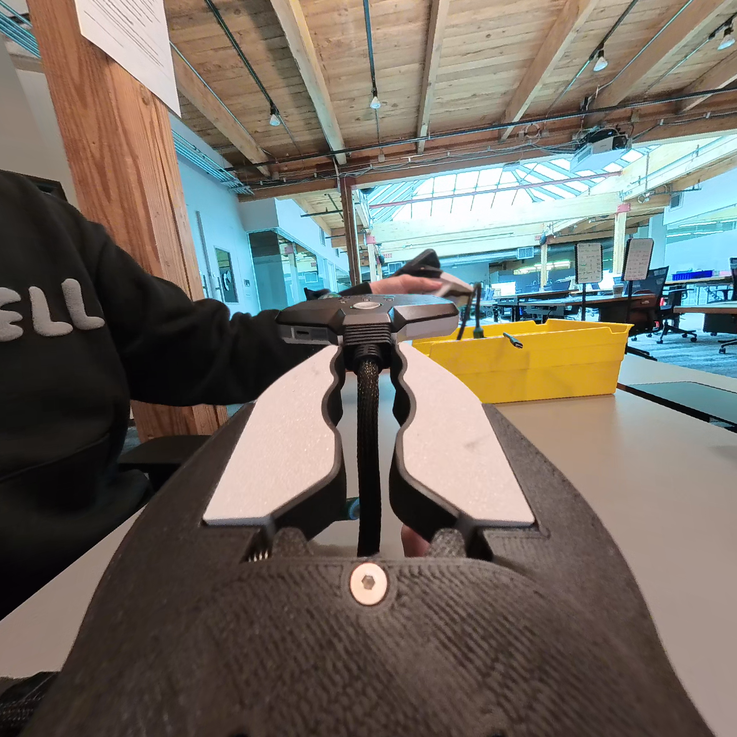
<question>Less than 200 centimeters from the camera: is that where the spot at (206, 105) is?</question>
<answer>no</answer>
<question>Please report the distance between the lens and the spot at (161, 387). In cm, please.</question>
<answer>About 43.1 centimeters.</answer>
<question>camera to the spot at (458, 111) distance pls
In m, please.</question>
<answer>Looks like 4.279 meters.</answer>
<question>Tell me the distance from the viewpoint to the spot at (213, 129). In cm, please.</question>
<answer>418.5 centimeters, roughly.</answer>
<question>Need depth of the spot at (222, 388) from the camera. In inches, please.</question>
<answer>Around 17.9 inches.</answer>
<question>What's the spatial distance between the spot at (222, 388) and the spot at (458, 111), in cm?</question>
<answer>The distance is about 544.0 centimeters.</answer>
